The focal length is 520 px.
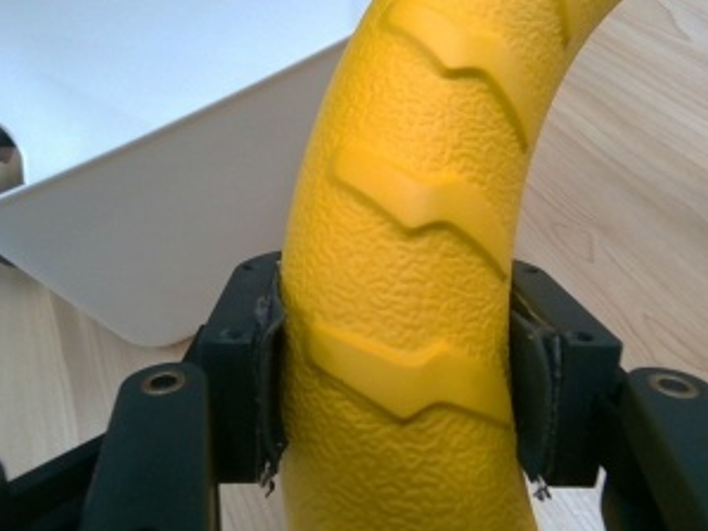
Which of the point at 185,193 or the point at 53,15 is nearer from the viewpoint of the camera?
the point at 185,193

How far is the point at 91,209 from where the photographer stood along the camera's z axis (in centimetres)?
20.6

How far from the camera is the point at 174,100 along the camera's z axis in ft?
1.196

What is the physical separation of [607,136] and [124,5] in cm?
31.2

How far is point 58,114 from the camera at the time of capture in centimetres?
33.0

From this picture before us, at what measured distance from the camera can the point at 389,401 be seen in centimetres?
6.9

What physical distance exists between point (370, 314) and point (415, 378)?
1.0 centimetres

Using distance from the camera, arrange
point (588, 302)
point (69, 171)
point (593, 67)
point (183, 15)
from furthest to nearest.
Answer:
point (593, 67) > point (183, 15) > point (588, 302) > point (69, 171)

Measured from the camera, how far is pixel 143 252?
9.32 inches

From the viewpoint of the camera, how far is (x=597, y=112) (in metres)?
0.338

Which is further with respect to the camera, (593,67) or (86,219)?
(593,67)

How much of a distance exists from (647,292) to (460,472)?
0.776ft

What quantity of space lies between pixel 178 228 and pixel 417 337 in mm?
189

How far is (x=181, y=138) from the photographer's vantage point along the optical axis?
0.198 m

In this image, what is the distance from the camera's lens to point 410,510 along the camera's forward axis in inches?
2.79

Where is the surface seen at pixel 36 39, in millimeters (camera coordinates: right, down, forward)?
(-192, -137, 305)

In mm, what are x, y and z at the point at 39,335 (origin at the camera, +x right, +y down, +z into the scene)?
(-212, 47, 339)

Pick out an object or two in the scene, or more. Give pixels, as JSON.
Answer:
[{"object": "bin", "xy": [126, 133]}, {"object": "ring", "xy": [422, 254]}]
